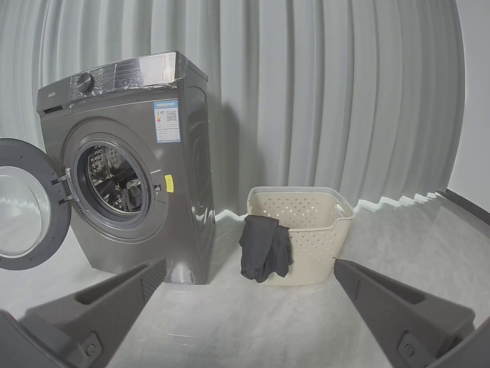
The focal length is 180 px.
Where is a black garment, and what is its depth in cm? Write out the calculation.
Location: (265, 242)
Edge pixels: (242, 249), (291, 246)
Apparent span = √((291 - 242)² + (249 - 246)²) = 49 px
Real span ≈ 16.0 cm
Depth = focal length × real span / apparent span = 180 × 16.0 / 49 = 58.8 cm
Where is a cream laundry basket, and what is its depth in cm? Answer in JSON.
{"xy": [318, 215], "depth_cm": 81.0}
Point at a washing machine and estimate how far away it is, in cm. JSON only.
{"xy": [124, 169], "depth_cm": 81.0}
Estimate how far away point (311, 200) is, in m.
0.795
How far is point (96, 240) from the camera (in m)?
0.591
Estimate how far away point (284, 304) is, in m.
0.599
